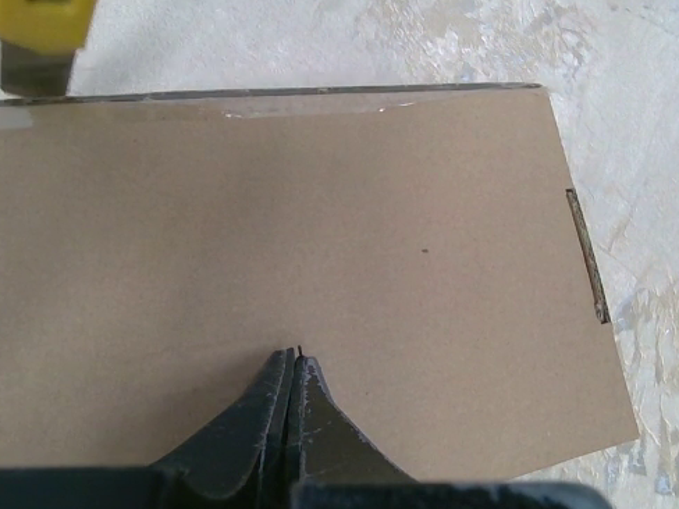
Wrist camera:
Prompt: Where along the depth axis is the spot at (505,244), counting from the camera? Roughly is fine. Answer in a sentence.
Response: It's about 0.18 m away.

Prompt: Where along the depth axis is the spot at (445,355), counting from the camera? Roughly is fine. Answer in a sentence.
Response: It's about 0.17 m away.

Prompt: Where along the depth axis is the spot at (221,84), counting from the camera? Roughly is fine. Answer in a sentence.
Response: It's about 0.20 m away.

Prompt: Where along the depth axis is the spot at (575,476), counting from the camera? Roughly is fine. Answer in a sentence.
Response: It's about 0.21 m away.

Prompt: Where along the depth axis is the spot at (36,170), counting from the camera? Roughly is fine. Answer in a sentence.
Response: It's about 0.14 m away.

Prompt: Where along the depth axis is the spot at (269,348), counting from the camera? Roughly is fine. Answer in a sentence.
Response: It's about 0.15 m away.

